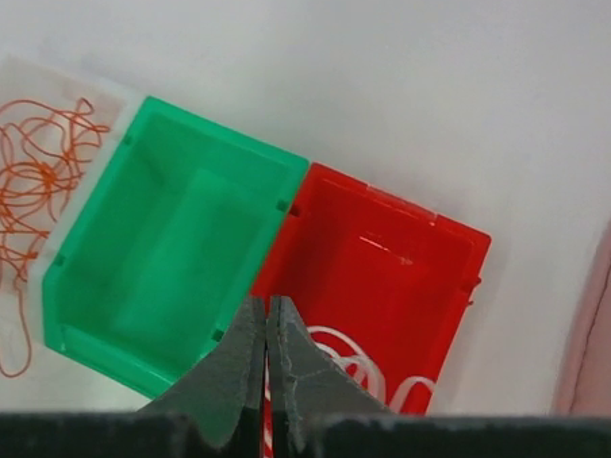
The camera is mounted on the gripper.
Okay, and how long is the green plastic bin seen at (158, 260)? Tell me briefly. About 18.1 cm.
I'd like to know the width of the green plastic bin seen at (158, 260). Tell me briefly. Around 11.8 cm, I'd say.
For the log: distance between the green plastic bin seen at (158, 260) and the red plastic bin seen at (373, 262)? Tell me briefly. Around 16.0 cm.
